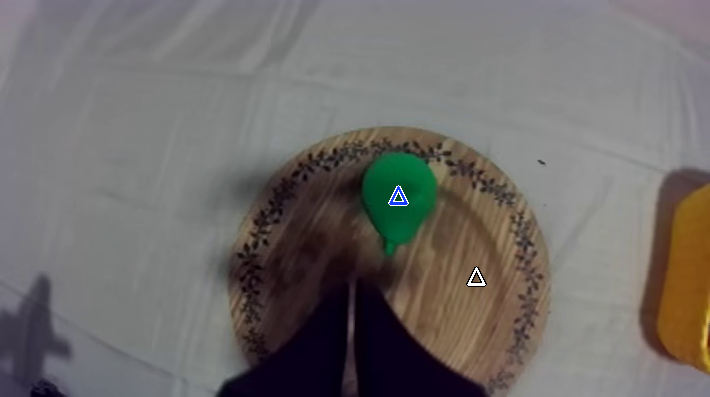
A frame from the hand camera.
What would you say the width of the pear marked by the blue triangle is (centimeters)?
Approx. 6.4 cm
